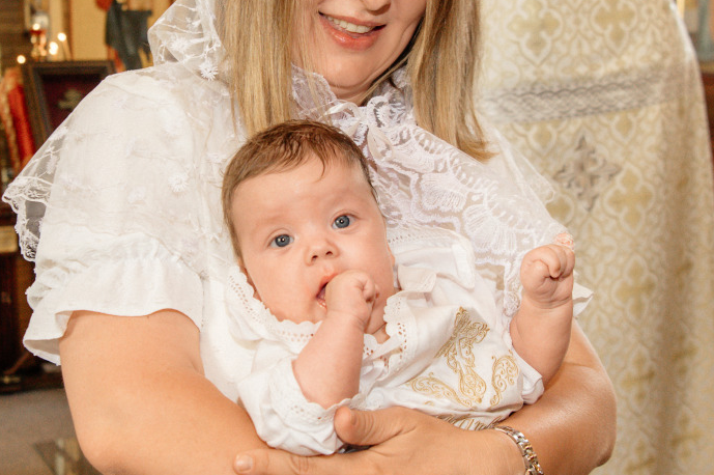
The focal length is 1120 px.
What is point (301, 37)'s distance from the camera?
1.24 metres

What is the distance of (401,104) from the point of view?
142 cm

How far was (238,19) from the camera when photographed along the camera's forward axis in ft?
4.03

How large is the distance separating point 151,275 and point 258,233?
0.14m

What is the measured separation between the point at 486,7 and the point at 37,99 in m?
2.88

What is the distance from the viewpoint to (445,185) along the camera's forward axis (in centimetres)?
134

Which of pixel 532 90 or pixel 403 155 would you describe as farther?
pixel 532 90

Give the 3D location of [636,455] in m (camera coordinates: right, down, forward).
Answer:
(0.59, 0.46, 2.50)

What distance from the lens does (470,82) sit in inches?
55.5

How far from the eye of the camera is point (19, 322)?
5487mm

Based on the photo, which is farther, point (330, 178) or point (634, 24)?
point (634, 24)

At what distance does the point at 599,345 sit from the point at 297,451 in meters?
1.53

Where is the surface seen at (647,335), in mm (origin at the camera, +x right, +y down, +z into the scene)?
(617, 209, 2517)

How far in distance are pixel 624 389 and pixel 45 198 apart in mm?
1577

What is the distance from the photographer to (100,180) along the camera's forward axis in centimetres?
113

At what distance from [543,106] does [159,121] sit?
1406 millimetres

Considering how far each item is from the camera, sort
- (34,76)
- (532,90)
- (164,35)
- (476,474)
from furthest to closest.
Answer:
(34,76), (532,90), (164,35), (476,474)

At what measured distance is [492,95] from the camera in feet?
7.98

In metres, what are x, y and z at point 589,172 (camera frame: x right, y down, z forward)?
(0.49, -0.14, 2.47)

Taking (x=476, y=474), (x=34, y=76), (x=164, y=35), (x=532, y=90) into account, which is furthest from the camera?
(x=34, y=76)

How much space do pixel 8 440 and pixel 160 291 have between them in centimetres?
406

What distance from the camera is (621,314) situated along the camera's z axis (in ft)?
8.16

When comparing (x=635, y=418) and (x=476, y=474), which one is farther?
(x=635, y=418)
